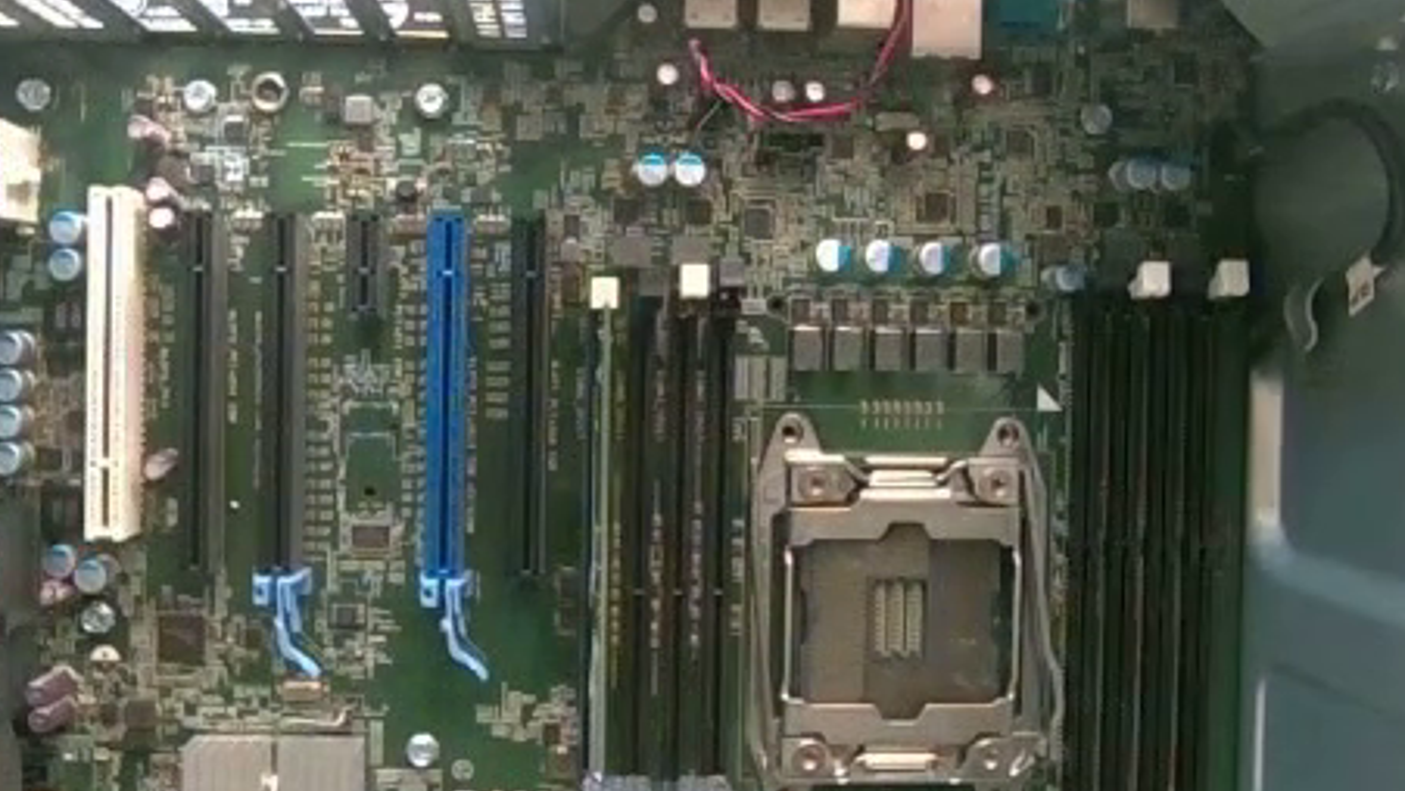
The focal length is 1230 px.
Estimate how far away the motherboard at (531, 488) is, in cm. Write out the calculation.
Actual size: about 31.5 cm
Edges: (30, 490), (1242, 486)
Size in pixels = sqrt((1242 - 30)^2 + (490 - 486)^2) = 1212 px
Depth = focal length * actual size / size in pixels = 1230 * 31.5 / 1212 = 32.0 cm
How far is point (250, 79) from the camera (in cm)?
31.4
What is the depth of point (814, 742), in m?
0.313
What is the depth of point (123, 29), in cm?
30.1
